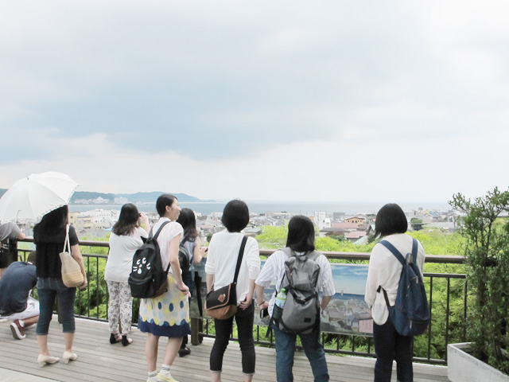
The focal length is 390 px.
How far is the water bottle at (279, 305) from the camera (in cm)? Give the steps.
Edges: (283, 287), (274, 319)
True span ≈ 22.6 cm
Span in the image = √((283 - 274)² + (319 - 287)²) = 33 px
Depth = focal length × true span / span in the image = 390 × 22.6 / 33 = 267.1 cm
